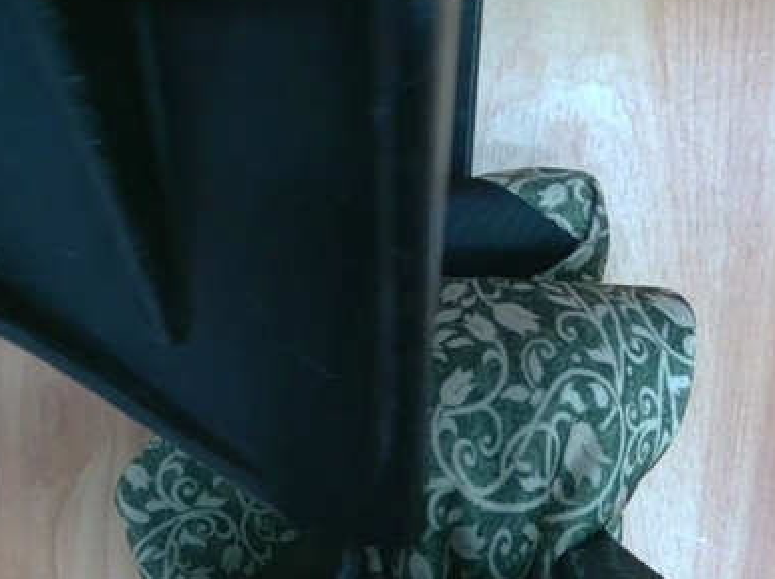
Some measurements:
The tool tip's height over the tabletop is 0.6 inches.
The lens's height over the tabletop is 6.4 inches.
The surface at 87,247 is 3.4 inches above the tabletop.
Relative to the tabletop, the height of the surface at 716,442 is 0.0 inches.
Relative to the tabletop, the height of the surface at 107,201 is 3.6 inches.
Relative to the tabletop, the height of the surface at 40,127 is 3.6 inches.
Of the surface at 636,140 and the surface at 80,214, the surface at 80,214 is higher.
